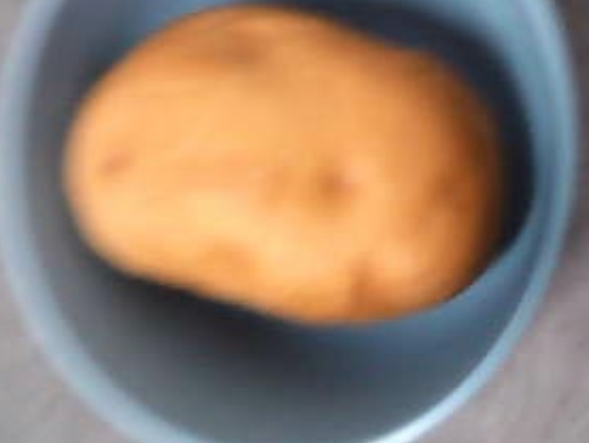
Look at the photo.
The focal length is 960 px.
- Does the spot at pixel (60,156) or the spot at pixel (322,101) sit farther from the camera?
- The spot at pixel (60,156)
- Which is the far one, the spot at pixel (466,318) or the spot at pixel (553,37)?
- The spot at pixel (466,318)
- Which of the spot at pixel (75,111) or the potato @ (281,165) is the shorter distance from the camera?
- The potato @ (281,165)
